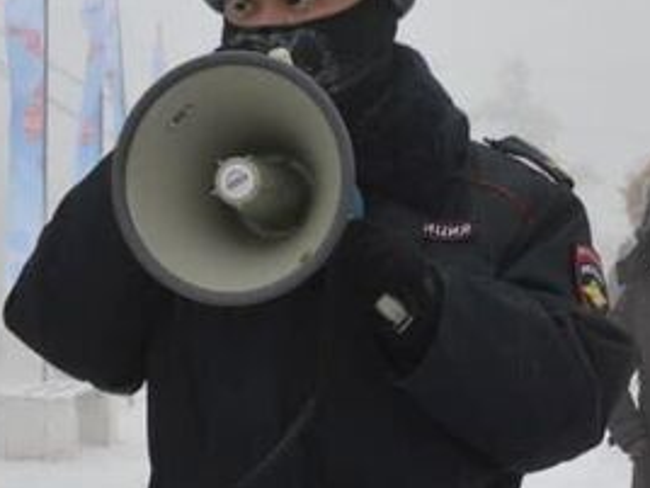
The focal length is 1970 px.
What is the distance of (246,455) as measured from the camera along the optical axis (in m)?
2.29

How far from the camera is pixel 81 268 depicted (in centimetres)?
235

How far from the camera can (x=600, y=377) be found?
2.37 metres

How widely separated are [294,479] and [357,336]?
0.18m

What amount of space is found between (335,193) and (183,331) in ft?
1.23

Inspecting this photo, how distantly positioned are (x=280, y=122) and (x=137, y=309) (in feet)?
1.14

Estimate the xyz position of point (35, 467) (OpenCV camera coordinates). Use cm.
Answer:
(-201, 155, 1377)

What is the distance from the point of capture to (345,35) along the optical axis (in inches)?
92.4

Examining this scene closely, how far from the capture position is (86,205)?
2.37 m

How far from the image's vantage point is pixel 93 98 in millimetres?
22592

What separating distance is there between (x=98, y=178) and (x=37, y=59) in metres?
17.1

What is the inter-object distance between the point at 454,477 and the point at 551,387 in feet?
0.50

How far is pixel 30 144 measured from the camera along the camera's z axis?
19.0 m

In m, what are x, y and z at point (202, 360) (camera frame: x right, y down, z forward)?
(-0.14, 0.14, 2.33)

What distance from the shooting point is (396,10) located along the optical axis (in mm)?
2446

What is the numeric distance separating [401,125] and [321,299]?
227 mm

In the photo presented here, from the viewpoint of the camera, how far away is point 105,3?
933 inches

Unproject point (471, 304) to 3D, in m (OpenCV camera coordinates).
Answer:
(0.16, 0.07, 2.19)
